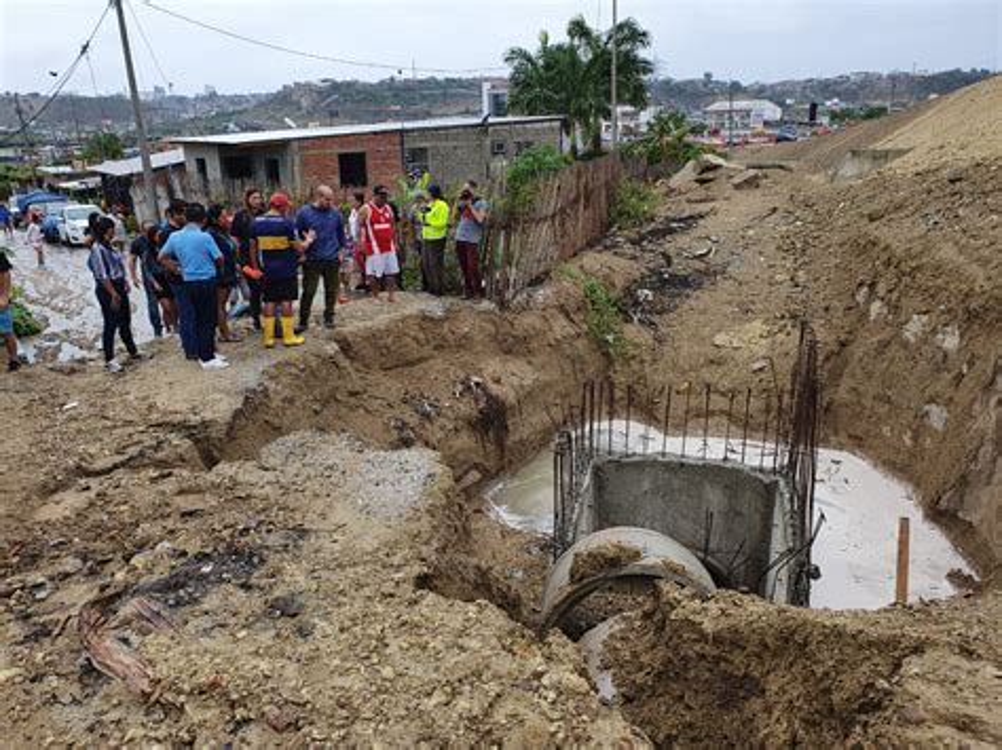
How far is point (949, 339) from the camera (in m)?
9.703
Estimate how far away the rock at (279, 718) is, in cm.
358.4
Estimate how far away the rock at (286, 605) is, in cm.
443.0
